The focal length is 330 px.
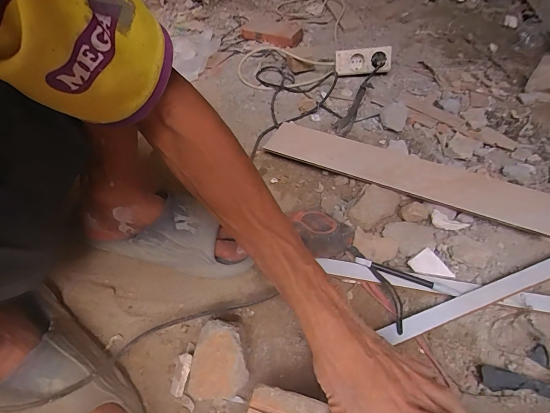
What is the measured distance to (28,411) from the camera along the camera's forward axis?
0.334m

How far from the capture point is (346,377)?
11.32 inches

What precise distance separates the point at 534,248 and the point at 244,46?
2.895ft

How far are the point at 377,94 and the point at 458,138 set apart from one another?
0.208 meters

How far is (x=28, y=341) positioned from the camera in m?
0.354

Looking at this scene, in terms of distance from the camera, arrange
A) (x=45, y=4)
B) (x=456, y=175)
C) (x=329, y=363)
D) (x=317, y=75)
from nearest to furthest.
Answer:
(x=45, y=4)
(x=329, y=363)
(x=456, y=175)
(x=317, y=75)

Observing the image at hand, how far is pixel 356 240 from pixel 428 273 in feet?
0.364

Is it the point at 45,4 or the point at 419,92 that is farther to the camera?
the point at 419,92

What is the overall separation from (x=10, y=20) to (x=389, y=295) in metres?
0.483

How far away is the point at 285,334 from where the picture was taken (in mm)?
444

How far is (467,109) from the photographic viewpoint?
0.728 meters

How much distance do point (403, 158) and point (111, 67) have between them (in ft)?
1.730

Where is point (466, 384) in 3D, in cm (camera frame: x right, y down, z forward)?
(23.2, 21.5, 39.9)

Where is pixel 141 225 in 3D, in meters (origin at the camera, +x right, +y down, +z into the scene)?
(-0.186, 0.027, 0.459)

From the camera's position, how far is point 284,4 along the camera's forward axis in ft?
4.037

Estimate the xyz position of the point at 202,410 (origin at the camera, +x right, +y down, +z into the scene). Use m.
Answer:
(-0.087, 0.246, 0.397)

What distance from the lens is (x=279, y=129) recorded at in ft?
2.313

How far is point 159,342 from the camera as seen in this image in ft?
1.446

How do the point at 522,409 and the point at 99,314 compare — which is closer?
the point at 522,409

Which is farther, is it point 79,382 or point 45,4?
point 79,382

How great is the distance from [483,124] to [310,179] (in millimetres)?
390

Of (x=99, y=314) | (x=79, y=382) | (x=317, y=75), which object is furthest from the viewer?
(x=317, y=75)

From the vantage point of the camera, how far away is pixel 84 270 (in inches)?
19.78
